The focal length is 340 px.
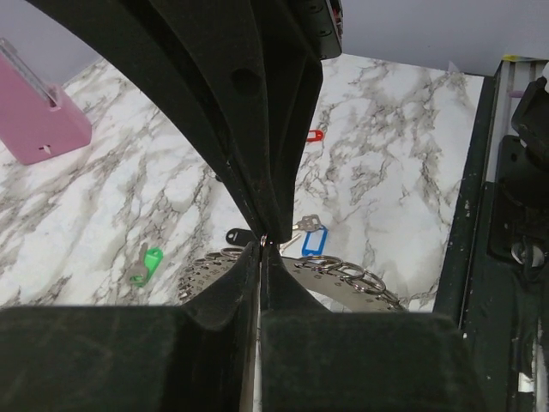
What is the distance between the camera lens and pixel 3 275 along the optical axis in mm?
393

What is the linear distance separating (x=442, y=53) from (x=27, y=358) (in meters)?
0.717

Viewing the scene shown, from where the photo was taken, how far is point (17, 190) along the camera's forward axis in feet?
1.564

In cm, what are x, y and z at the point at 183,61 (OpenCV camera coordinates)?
(-2.6, -4.1, 9.1)

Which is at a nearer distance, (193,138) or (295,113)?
(193,138)

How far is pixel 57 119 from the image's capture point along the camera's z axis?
0.482m

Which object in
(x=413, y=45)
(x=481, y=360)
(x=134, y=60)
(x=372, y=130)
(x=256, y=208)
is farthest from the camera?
(x=413, y=45)

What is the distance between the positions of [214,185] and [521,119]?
0.350 metres

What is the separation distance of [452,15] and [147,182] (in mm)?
556

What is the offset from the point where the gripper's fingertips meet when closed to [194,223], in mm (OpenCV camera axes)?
(-96, -2, 266)

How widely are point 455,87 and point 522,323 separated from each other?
38.2 cm

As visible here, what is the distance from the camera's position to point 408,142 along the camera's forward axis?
0.470 m

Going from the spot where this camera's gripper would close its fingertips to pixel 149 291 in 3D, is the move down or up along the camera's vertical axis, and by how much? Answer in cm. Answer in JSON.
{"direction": "down", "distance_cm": 7.0}

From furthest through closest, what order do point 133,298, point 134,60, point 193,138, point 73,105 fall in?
point 73,105, point 133,298, point 193,138, point 134,60

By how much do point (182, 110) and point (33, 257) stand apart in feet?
1.345

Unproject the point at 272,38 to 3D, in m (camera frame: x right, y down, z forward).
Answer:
(-0.002, -0.059, 0.114)

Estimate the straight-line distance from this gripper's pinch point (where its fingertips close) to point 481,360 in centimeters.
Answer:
27.0

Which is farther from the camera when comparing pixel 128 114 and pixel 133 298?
pixel 128 114

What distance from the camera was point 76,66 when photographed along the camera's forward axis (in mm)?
662

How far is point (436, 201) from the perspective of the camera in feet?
1.333

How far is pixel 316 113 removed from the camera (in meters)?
0.524

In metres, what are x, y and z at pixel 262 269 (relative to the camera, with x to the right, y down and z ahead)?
(-0.005, 0.020, 0.112)

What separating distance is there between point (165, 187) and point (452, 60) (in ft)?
1.795

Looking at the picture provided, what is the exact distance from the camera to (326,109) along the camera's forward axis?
52.8 centimetres

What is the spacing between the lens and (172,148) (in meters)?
0.502

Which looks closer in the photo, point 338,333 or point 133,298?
point 338,333

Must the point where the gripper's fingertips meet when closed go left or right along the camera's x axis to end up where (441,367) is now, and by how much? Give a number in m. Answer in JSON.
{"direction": "right", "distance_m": 0.021}
